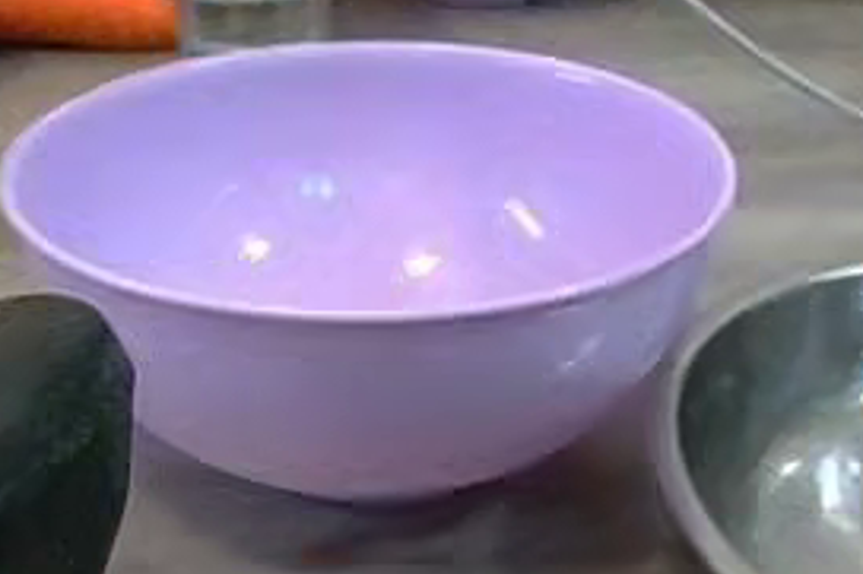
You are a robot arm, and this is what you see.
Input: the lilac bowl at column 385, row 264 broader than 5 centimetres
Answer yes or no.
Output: yes
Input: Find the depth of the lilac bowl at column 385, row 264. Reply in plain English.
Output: The lilac bowl at column 385, row 264 has a depth from the camera of 30.3 centimetres.
